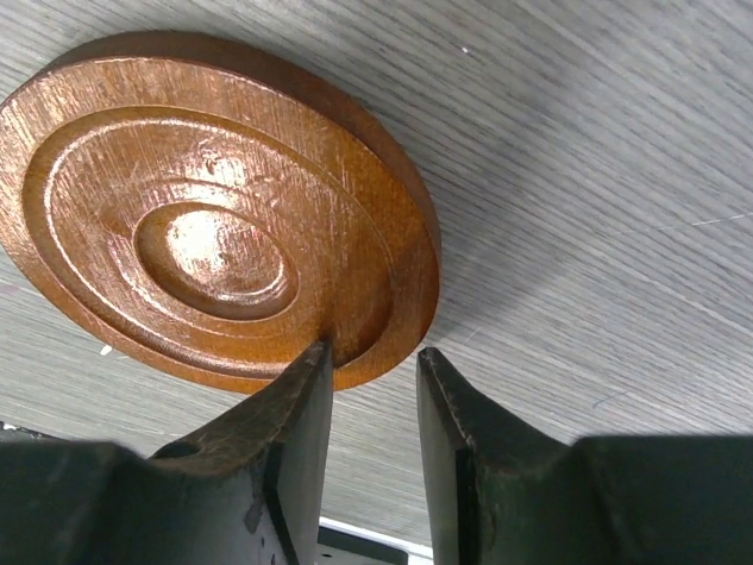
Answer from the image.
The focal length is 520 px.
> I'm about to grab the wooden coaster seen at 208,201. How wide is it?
I'd put it at 10 centimetres.
